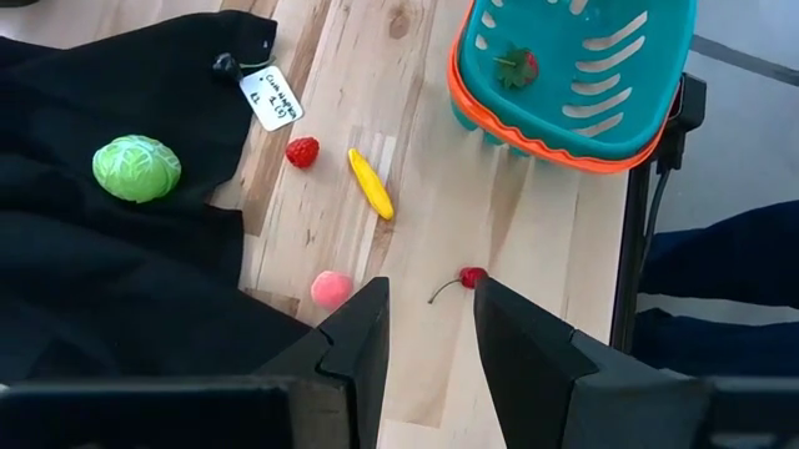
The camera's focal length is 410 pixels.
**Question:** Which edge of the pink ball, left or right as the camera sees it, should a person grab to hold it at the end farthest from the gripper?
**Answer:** Left.

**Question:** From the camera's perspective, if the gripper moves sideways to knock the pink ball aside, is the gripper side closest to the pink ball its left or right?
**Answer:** Left.

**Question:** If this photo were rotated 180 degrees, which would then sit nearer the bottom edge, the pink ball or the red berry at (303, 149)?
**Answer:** The red berry.

